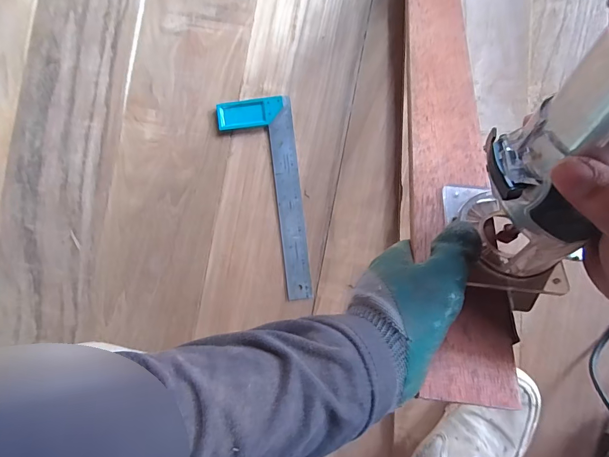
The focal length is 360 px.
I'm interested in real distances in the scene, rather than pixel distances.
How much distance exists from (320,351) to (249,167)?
16.06 inches

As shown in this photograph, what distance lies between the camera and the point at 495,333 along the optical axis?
9.66 inches

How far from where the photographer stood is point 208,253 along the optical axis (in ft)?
1.827

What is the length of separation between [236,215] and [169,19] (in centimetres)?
33.1

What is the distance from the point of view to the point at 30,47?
59.6cm

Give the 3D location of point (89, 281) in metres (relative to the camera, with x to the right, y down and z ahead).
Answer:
(-0.338, 0.083, 0.568)

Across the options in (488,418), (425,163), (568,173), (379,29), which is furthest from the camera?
(379,29)

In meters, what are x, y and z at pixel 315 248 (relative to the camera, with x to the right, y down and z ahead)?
(0.017, 0.031, 0.546)

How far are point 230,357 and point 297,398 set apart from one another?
0.039 metres

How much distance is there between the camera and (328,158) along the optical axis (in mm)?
547

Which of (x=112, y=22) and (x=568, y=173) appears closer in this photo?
(x=568, y=173)

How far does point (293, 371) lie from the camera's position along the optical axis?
18.0 cm

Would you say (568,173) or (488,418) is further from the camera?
(488,418)

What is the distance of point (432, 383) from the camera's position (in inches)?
9.01

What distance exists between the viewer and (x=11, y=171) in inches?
23.11

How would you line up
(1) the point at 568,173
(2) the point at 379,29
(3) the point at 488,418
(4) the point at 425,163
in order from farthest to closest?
(2) the point at 379,29 > (3) the point at 488,418 > (4) the point at 425,163 > (1) the point at 568,173

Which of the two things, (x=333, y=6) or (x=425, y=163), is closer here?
(x=425, y=163)

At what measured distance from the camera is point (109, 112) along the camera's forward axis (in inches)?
22.67

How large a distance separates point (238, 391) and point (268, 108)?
0.457 metres

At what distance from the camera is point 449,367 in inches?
9.19

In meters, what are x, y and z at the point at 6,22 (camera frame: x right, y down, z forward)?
(-0.504, -0.349, 0.610)

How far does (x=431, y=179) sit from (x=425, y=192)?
0.049ft

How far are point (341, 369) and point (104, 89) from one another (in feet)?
1.950
